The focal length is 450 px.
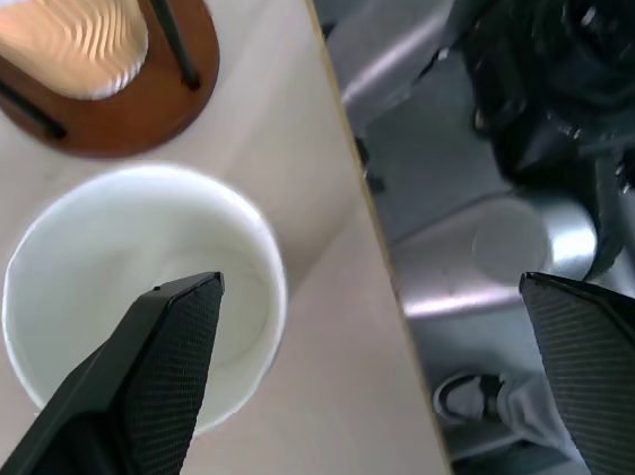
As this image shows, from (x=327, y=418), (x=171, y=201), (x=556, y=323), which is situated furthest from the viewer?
(x=327, y=418)

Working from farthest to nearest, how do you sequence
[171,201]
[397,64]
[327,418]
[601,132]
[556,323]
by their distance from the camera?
[397,64], [601,132], [327,418], [171,201], [556,323]

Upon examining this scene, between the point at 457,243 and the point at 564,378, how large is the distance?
0.288 m

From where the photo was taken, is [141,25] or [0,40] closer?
[0,40]

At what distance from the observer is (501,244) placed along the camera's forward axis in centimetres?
33.3

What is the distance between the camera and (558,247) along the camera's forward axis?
1.038ft

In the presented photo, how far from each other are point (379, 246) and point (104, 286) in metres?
0.122

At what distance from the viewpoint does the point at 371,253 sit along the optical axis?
0.712 feet

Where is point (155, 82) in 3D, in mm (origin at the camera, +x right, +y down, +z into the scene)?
(-79, -75, 219)

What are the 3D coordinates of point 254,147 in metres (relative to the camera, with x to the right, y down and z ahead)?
(-0.031, -0.045, 0.223)

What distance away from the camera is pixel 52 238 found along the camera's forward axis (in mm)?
129

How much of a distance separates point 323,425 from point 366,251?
0.085 m

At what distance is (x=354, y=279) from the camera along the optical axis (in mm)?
214

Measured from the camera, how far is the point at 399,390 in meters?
0.207

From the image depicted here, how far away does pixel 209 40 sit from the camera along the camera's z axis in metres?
0.224

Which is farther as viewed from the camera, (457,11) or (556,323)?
(457,11)

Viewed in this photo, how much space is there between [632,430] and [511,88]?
305 mm

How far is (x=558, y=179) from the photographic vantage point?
33.3 cm

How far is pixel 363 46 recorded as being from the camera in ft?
1.268

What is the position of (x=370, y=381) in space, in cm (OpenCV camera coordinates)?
(2.5, 6.8, 20.7)

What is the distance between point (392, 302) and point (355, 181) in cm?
6.3

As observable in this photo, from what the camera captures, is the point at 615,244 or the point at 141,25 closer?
the point at 141,25

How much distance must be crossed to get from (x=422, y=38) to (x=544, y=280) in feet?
0.992
